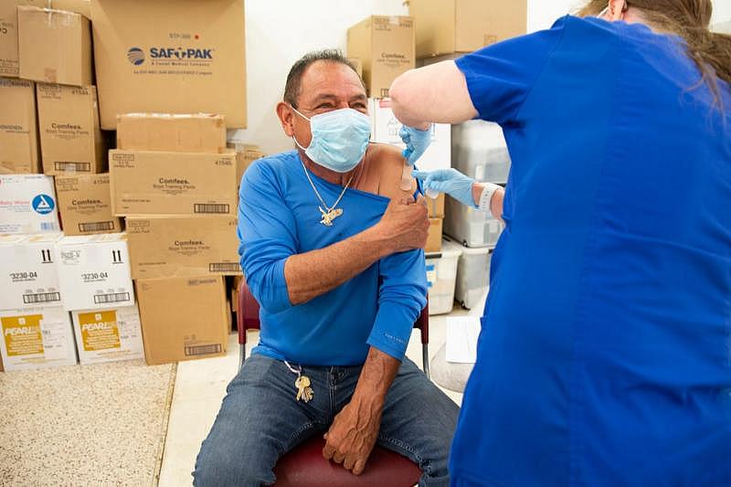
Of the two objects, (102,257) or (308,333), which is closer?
(308,333)

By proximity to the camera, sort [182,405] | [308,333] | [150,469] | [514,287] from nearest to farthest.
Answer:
[514,287]
[308,333]
[150,469]
[182,405]

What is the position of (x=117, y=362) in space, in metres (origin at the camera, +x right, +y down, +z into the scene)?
(-1.26, 0.60, 2.68)

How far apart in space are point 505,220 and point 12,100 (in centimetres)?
249

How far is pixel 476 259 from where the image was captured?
3223mm

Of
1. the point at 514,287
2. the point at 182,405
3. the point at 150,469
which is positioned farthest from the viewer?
the point at 182,405

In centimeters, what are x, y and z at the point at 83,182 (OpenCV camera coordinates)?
(-136, -29, 254)

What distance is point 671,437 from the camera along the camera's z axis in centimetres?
74

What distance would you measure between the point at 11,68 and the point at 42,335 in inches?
49.5

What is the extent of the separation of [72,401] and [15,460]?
39cm

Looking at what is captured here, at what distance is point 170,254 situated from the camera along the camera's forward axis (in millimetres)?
2498

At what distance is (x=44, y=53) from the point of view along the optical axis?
7.78ft

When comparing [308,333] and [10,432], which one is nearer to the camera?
[308,333]

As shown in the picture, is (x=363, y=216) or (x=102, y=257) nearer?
(x=363, y=216)

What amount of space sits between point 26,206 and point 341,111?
192cm

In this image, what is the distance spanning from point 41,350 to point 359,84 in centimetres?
217

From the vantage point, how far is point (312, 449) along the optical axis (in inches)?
48.8

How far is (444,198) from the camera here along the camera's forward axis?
325cm

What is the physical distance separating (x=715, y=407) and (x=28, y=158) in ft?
9.11

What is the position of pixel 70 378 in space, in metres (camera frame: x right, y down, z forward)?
(-1.41, 0.65, 2.54)

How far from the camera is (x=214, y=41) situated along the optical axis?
2537 mm

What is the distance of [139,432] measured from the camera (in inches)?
83.6

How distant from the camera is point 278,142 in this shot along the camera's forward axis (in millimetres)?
3223
